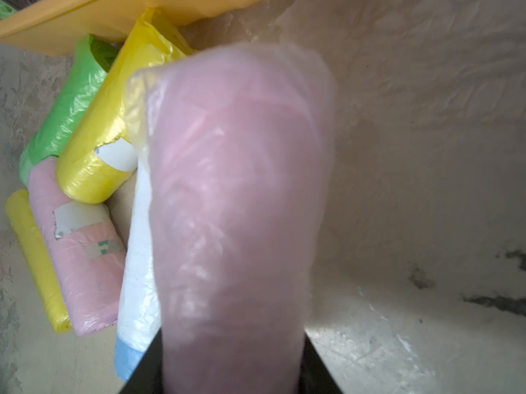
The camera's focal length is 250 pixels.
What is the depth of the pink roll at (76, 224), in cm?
19.2
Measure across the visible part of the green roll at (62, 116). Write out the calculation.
Real size: about 11.1 cm
Edge pixels: (41, 160), (101, 40)
Apparent size = sqrt((101 - 41)^2 + (160 - 40)^2) = 134 px
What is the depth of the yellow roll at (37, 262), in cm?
22.4
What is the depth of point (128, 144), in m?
0.165
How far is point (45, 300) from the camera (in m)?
0.211
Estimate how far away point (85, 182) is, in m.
0.185
